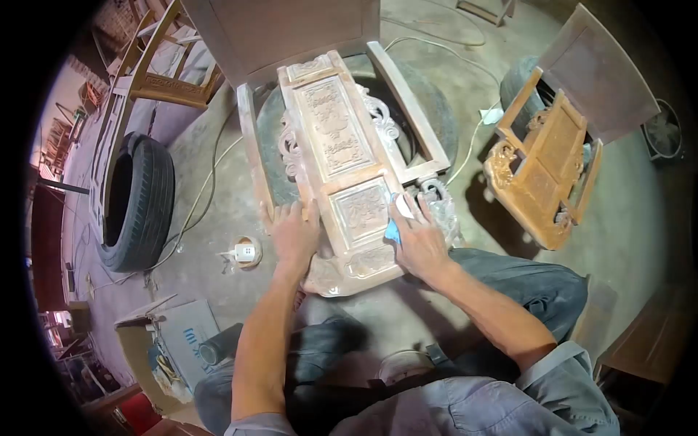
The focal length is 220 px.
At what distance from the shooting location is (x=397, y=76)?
18.48 inches

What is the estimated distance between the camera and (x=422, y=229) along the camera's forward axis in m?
0.383

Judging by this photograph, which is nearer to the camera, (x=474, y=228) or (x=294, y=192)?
(x=294, y=192)

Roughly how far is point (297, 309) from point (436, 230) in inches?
17.12

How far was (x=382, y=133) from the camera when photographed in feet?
1.515

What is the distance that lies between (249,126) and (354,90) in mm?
264

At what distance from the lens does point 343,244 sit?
0.434 metres

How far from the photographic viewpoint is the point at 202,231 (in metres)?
0.616

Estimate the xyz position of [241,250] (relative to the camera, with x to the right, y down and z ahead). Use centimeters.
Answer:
(-36.7, 7.9, 57.9)

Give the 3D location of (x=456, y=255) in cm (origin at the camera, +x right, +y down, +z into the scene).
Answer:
(22.5, 8.1, 52.6)

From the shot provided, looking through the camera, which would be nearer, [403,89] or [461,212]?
[403,89]

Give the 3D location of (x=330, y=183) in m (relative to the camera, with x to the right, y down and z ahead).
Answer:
(-0.075, -0.081, 0.450)

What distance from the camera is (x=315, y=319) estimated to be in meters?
0.544

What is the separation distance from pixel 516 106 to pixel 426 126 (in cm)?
37.0

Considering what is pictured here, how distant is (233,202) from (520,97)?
1.009m

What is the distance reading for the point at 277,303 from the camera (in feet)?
0.985

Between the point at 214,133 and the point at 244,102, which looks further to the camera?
the point at 214,133

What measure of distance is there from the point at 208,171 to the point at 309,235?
0.567 metres

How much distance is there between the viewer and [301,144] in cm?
45.6

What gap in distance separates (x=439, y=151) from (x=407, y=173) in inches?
3.67

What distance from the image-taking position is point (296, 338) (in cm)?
41.6
